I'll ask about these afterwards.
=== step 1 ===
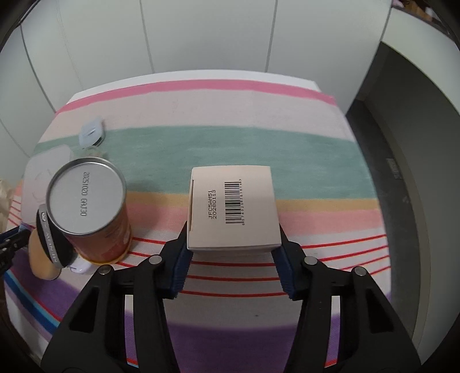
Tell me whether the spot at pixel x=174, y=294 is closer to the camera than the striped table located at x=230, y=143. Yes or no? Yes
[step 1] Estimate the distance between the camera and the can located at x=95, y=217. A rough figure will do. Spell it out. Sixty-nine millimetres
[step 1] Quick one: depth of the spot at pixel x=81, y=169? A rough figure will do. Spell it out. Seventy-eight millimetres
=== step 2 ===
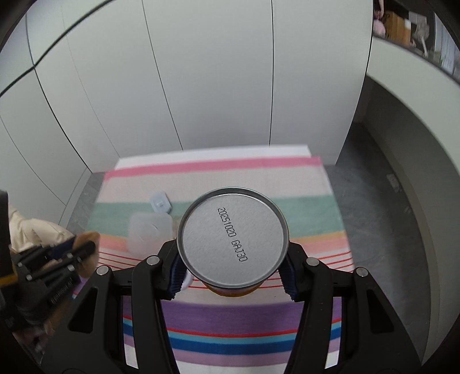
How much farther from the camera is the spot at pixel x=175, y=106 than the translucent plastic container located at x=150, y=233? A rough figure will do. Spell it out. Four hundred eighteen millimetres
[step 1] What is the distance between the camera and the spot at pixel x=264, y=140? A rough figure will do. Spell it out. One hundred seventy-nine millimetres
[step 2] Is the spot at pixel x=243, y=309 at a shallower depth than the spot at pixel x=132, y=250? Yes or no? Yes
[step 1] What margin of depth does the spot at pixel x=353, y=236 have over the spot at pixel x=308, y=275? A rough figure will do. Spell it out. Sixty-one millimetres
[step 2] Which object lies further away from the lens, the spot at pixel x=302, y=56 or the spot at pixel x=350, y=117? The spot at pixel x=350, y=117
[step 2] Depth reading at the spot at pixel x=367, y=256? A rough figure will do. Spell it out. Five hundred eighty-nine millimetres
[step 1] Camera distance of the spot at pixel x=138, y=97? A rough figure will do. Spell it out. Two hundred eighteen millimetres
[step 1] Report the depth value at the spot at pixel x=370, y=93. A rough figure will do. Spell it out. Nine hundred seventy-four millimetres
